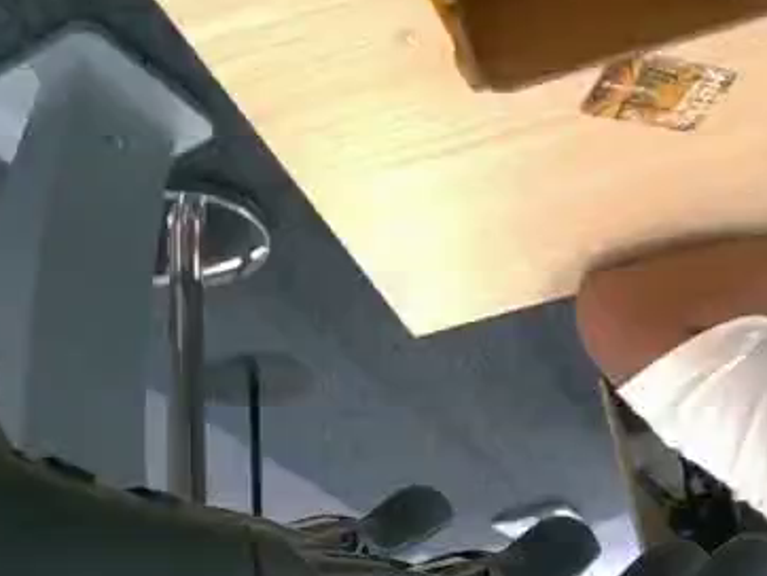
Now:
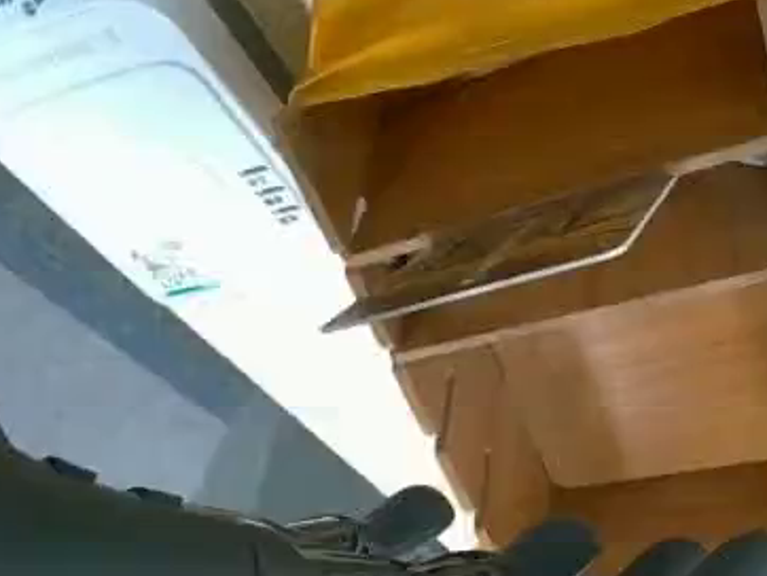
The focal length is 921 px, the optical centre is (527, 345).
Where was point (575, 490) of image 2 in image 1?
out of view
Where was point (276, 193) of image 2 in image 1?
out of view
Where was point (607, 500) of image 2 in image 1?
out of view
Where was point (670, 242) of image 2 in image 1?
out of view
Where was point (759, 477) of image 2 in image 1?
out of view
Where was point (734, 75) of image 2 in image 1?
out of view
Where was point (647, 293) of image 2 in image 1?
out of view
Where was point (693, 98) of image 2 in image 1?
out of view
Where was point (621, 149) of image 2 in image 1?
out of view
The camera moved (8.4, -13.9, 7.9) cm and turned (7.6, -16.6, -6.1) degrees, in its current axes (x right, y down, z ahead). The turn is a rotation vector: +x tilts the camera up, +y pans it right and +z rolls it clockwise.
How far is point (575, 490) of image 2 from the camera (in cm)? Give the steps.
Same point in image 1: out of view, so can't triangulate
Depth ≈ 28.7 cm
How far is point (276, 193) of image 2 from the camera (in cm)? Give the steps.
Same point in image 1: out of view, so can't triangulate
Depth ≈ 25.9 cm
